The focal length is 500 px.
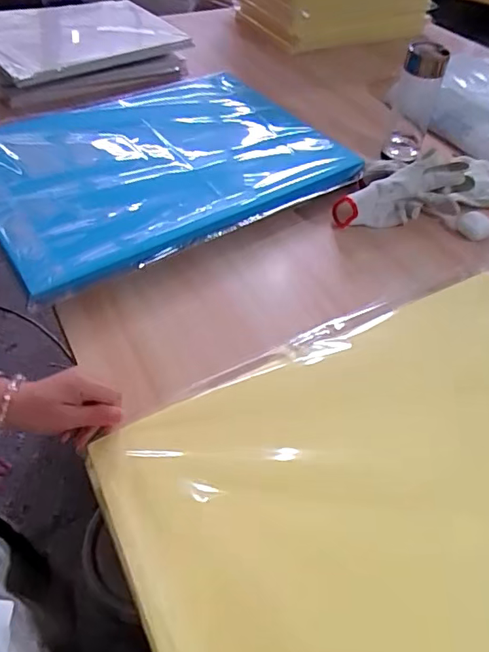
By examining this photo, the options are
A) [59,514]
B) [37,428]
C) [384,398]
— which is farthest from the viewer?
[59,514]

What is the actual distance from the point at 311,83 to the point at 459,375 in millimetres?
903

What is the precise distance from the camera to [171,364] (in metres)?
0.578

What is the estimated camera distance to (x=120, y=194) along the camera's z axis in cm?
71.6

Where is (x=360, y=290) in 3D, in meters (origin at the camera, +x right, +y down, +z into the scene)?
(0.153, -0.048, 0.657)

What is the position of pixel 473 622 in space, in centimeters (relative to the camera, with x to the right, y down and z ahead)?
(16.6, 21.2, 37.8)

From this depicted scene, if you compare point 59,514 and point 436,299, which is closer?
point 436,299

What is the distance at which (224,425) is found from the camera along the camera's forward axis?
499 mm

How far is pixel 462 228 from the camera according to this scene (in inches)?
28.87

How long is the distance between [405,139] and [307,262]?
1.161 feet

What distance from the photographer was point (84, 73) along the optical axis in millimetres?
939

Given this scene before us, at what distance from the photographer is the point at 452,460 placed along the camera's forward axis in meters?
0.467

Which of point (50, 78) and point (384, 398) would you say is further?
point (50, 78)

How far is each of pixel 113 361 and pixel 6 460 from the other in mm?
936

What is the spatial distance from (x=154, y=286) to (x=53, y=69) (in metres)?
0.532

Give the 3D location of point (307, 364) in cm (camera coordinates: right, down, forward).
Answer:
(6.9, 4.1, 55.5)

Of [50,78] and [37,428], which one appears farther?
[50,78]

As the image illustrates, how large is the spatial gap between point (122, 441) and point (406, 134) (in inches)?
28.81

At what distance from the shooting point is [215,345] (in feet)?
1.965

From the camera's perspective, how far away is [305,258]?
2.275 ft

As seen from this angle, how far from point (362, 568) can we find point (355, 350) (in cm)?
22.6

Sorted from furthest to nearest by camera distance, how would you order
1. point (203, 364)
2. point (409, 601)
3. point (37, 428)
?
1. point (203, 364)
2. point (37, 428)
3. point (409, 601)

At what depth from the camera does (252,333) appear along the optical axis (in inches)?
24.01
